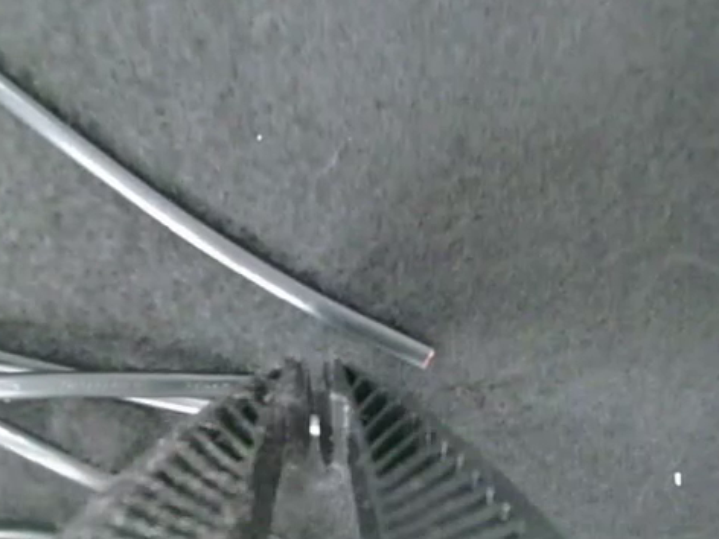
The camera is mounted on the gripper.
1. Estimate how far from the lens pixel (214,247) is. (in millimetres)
~131mm.
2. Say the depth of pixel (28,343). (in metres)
~0.142m.
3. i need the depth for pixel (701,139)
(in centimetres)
~12.1cm.
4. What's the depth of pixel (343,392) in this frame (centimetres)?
~11.9cm.
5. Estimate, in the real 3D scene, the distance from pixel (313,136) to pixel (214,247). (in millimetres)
~28mm.
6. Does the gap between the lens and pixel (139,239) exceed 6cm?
Yes.
